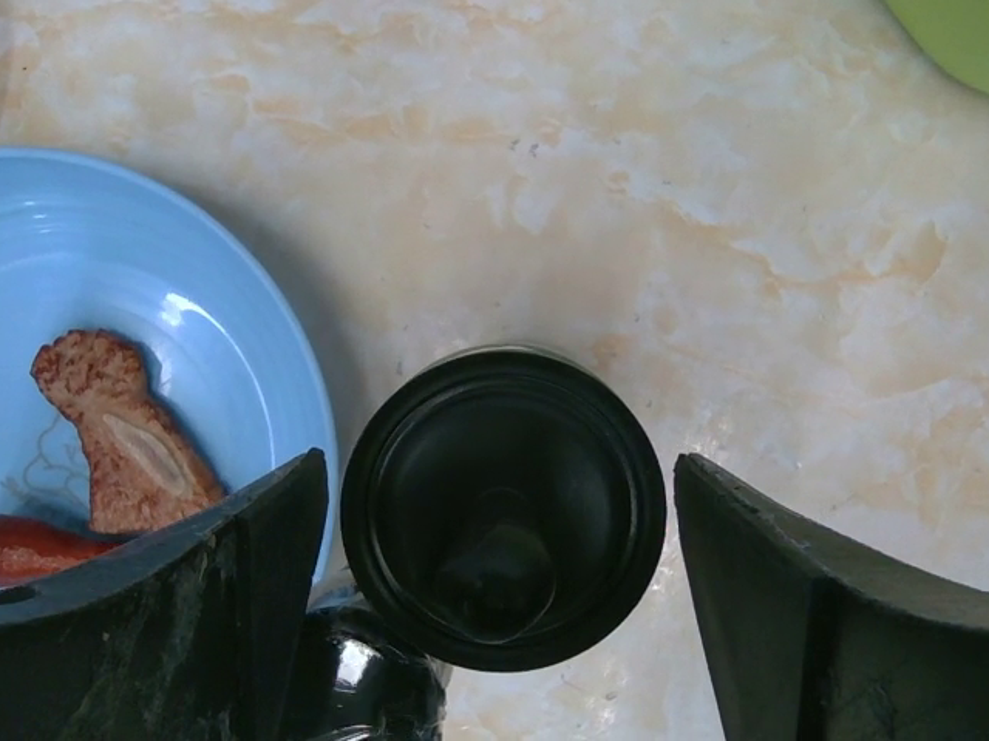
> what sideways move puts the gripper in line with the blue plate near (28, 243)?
left 6.2 inches
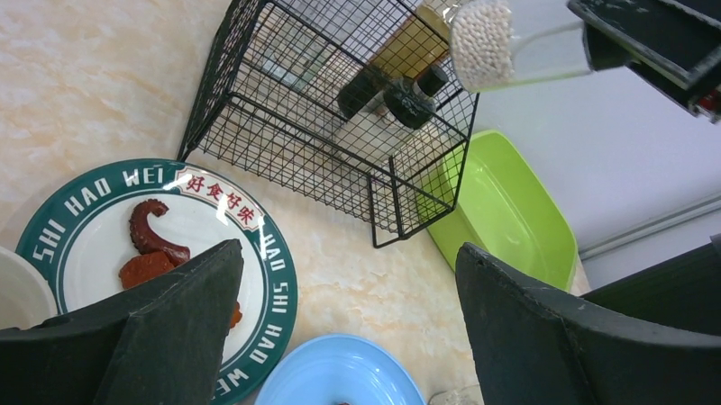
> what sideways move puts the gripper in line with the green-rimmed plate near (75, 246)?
left 7.3 inches
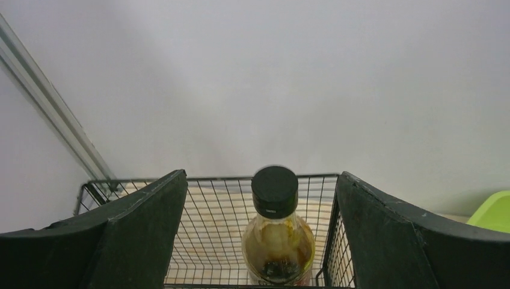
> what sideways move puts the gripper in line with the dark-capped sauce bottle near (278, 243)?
right 0.6 inches
